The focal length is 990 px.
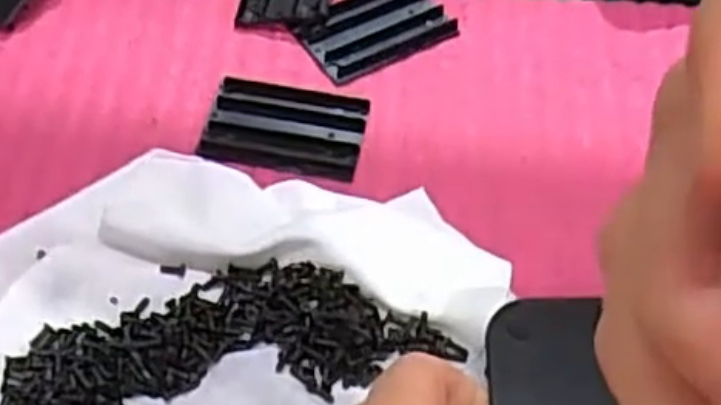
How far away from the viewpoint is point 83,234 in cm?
30.9

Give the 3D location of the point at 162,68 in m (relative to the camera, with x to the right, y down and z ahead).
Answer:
(-0.073, -0.049, 0.360)

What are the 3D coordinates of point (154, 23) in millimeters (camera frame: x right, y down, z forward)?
(-79, -68, 375)

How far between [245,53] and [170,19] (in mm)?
36

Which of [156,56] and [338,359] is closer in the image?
[338,359]

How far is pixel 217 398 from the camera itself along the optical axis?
0.279 metres

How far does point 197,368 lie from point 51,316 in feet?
0.157

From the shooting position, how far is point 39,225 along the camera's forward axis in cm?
31.0

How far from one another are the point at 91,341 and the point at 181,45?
0.128m

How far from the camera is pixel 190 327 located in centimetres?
29.0

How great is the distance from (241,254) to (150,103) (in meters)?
0.079

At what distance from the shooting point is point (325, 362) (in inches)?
11.14

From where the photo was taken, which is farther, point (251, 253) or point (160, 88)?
point (160, 88)

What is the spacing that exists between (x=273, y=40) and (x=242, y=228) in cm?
9.4

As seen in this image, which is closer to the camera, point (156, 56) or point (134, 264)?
point (134, 264)

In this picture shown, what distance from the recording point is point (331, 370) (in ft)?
0.925

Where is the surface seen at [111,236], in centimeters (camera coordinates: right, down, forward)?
(-7.7, 1.0, 30.1)

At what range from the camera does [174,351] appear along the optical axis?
0.284 metres

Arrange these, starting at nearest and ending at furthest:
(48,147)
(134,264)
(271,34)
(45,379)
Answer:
(45,379) → (134,264) → (48,147) → (271,34)

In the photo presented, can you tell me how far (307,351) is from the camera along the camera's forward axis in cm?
28.5

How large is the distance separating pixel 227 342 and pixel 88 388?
41 millimetres

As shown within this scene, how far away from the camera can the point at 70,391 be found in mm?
274

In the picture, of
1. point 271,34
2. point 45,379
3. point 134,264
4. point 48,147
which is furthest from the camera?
point 271,34
